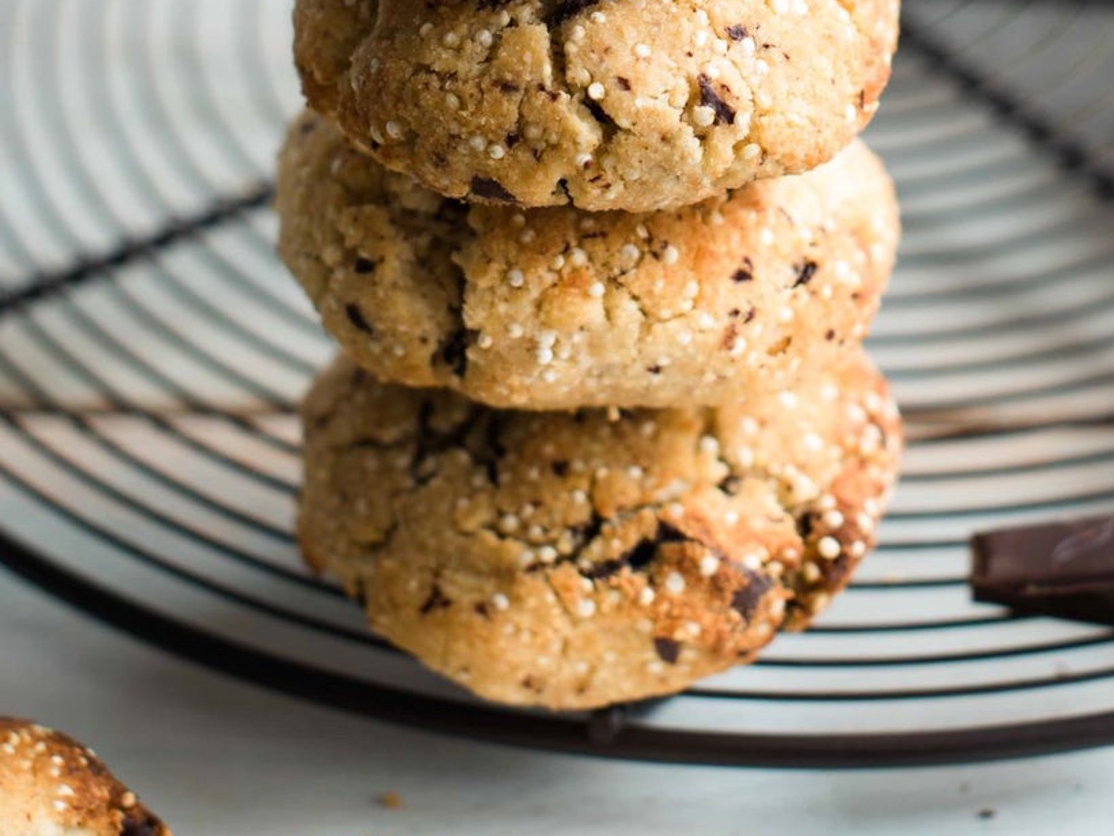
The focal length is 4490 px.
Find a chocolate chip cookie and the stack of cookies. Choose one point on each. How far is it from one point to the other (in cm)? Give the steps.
Chocolate chip cookie: at (582, 279), depth: about 42.7 cm
Stack of cookies: at (572, 123), depth: about 41.5 cm
Difference across the image: about 1.5 cm
Depth difference = 42.7 - 41.5 = 1.2 cm
Distance = sqrt(difference across the image^2 + depth difference^2) = sqrt(1.5^2 + 1.2^2) = 1.9 cm
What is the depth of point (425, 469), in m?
0.449
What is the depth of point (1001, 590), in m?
0.450
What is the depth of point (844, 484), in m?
0.451
